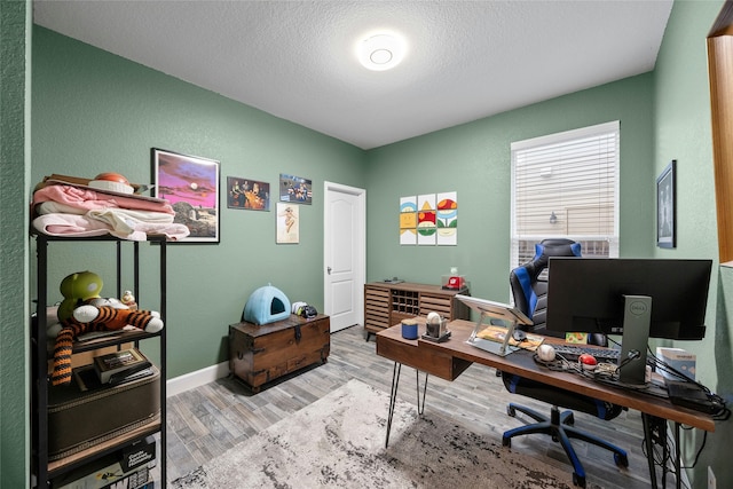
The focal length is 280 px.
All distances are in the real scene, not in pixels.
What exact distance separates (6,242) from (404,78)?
9.05 ft

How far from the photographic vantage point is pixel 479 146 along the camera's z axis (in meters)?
3.51

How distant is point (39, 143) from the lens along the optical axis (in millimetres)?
1956

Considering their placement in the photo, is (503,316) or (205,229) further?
(205,229)

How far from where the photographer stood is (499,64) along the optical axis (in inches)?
95.3

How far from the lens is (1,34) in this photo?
740 millimetres

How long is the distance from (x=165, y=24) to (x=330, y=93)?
1.39 metres

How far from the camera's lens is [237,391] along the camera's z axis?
2.62m

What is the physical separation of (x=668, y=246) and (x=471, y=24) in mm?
2105

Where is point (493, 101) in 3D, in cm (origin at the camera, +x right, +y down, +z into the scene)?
(138, -156, 306)

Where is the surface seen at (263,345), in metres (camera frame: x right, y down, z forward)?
(-0.95, 0.93, 2.59)

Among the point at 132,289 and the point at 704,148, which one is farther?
the point at 132,289

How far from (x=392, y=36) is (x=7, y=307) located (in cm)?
245

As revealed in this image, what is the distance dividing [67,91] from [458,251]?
13.0 ft

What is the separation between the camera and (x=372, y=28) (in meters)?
2.00

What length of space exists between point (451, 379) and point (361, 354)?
209 cm

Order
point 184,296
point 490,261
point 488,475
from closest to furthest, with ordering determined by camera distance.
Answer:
point 488,475, point 184,296, point 490,261

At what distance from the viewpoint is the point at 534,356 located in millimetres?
1438

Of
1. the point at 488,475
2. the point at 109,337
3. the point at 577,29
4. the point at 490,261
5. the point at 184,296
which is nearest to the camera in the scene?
the point at 109,337

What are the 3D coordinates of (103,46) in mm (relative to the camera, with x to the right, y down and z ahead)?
(-2038, -1536, 2176)

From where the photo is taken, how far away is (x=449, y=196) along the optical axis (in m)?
3.77

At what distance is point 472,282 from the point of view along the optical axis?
358cm

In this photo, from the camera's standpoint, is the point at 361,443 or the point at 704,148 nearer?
the point at 704,148
